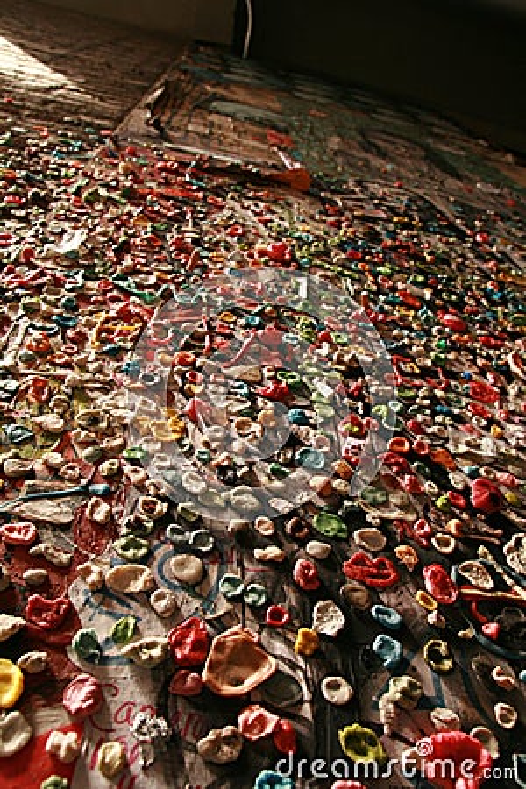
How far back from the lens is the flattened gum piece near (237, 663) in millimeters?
476
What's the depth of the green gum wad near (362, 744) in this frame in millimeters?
455
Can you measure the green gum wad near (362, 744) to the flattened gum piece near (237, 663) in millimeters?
80
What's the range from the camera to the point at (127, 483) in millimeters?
568
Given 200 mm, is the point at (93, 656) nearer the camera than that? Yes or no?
No.
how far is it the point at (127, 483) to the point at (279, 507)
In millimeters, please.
105
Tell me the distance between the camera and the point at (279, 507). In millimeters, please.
579
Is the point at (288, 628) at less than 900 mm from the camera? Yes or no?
Yes.
